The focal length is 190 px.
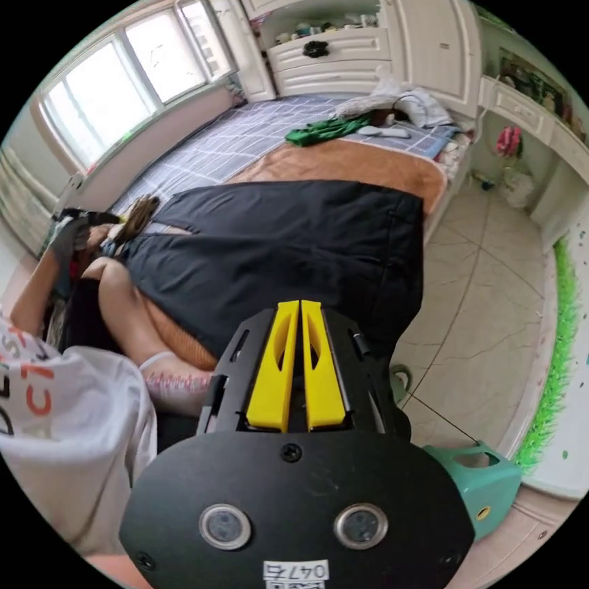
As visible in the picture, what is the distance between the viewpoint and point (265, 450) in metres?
0.043

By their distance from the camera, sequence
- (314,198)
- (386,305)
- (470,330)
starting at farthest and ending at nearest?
(470,330)
(314,198)
(386,305)

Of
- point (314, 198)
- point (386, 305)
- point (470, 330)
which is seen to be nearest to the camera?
point (386, 305)

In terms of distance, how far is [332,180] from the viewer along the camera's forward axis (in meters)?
0.694

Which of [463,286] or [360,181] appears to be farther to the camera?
[463,286]

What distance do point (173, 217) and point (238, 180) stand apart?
16.33 inches

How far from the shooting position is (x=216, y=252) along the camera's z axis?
614 millimetres

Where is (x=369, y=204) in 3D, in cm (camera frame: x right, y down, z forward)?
(24.3, -30.2, 56.4)

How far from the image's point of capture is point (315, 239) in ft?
1.787

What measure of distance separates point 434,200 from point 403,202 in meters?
0.185

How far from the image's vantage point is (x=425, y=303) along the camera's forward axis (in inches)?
43.21

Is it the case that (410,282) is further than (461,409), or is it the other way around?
(461,409)

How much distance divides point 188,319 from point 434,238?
1734 millimetres

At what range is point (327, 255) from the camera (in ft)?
1.624

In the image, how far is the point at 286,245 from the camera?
525mm

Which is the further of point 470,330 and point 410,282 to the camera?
point 470,330

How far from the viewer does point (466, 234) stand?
1.228m

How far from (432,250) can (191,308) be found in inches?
63.61

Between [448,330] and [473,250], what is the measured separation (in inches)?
31.97

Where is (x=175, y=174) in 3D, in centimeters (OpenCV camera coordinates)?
(-112.3, -114.0, 140.6)

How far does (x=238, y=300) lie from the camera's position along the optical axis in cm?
50.2

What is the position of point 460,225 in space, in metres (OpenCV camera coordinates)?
(1.498, -0.669, 1.276)

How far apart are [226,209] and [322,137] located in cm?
72.6
